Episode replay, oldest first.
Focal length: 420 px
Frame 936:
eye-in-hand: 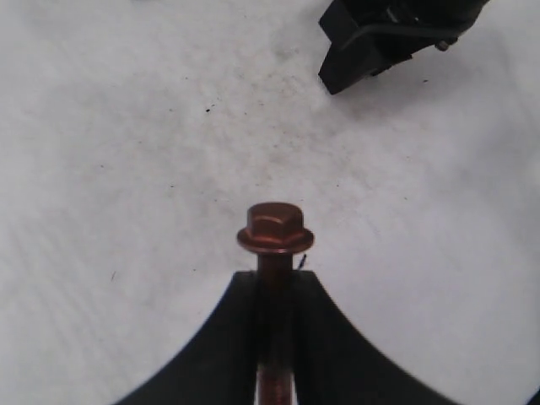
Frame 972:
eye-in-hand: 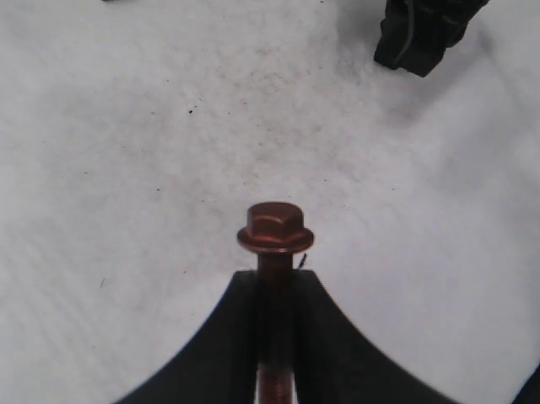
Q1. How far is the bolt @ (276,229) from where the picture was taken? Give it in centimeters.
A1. 10.3 cm.

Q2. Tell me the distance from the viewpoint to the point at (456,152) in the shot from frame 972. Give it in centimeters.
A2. 34.0 cm.

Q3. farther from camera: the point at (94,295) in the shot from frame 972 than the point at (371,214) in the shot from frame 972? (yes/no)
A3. No.

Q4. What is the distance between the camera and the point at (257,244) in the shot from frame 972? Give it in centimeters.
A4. 10.3 cm.

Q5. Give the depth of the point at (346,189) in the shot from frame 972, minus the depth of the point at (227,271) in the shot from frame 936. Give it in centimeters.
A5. 4.0 cm.

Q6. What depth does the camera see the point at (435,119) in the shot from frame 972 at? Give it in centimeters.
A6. 34.6 cm.

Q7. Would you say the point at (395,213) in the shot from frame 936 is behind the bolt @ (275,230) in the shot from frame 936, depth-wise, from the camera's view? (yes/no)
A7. Yes.

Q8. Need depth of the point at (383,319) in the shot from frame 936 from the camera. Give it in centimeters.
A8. 28.2 cm.

